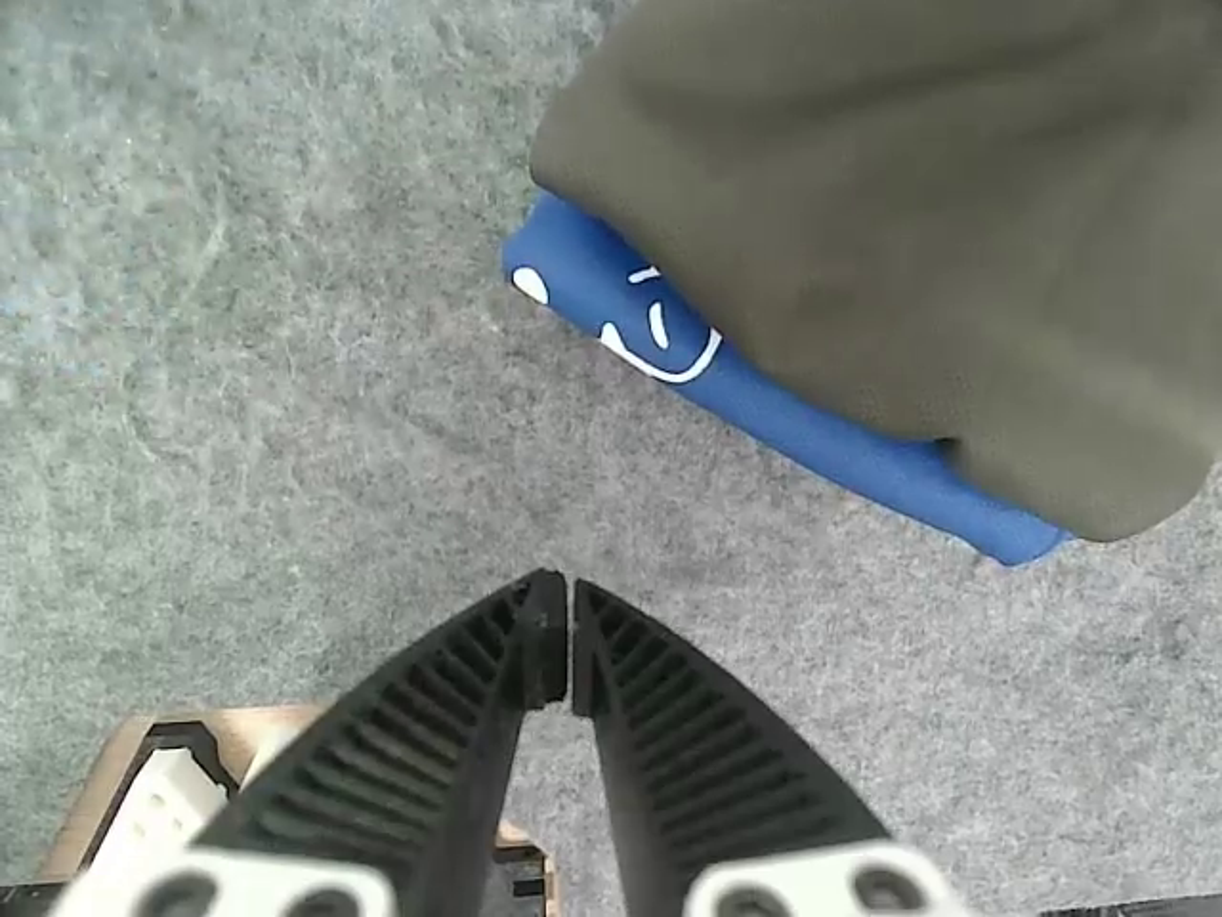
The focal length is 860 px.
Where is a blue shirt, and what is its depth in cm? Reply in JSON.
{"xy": [764, 409], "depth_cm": 19.6}
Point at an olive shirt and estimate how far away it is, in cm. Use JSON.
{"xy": [898, 213], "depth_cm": 17.0}
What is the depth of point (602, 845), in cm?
28.1
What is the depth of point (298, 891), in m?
0.071
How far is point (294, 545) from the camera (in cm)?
24.4
